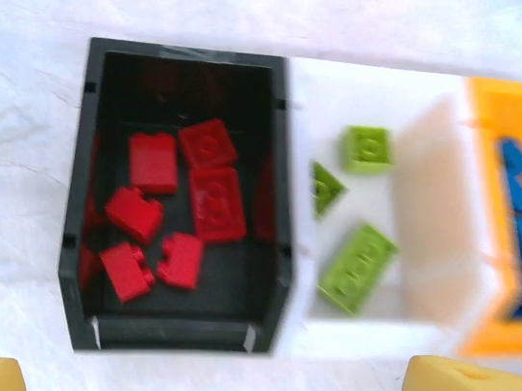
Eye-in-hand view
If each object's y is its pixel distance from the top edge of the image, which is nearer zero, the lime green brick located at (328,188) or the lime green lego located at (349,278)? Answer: the lime green brick
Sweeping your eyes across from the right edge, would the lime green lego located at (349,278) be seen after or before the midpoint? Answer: before
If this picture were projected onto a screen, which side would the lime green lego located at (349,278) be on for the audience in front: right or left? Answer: right
